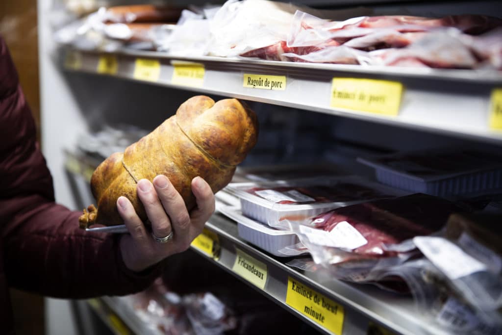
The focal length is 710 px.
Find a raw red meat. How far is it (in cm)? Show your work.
Position in the image: (389, 221)
Edges: (314, 227), (461, 210)
Span in the image = sqrt((461 - 314)**2 + (227 - 210)**2) = 148 px
Real span ~ 18.0 cm
Distance = focal length * real span / span in the image = 710 * 18.0 / 148 = 86.4 cm
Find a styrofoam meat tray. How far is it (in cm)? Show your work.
Position in the image: (298, 210)
Edges: (241, 204), (401, 191)
Span in the image = sqrt((401 - 241)**2 + (204 - 191)**2) = 161 px
Real span ~ 22.1 cm
Distance = focal length * real span / span in the image = 710 * 22.1 / 161 = 97.5 cm
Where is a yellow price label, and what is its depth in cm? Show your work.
Position in the image: (367, 95)
Edges: (331, 91), (400, 99)
Span in the image = sqrt((400 - 331)**2 + (99 - 91)**2) = 69 px
Real span ~ 7.3 cm
Distance = focal length * real span / span in the image = 710 * 7.3 / 69 = 75.1 cm
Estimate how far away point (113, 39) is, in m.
1.283
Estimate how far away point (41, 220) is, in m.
1.186
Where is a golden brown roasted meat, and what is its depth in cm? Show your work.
Position in the image: (175, 155)
Edges: (79, 219), (254, 113)
Span in the image = sqrt((254 - 79)**2 + (219 - 113)**2) = 205 px
Real span ~ 25.8 cm
Distance = focal length * real span / span in the image = 710 * 25.8 / 205 = 89.4 cm
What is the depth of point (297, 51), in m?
0.875
